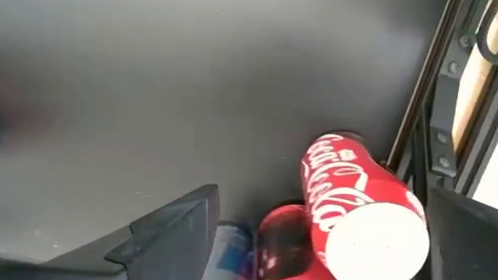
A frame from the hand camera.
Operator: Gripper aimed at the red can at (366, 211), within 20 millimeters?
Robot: No
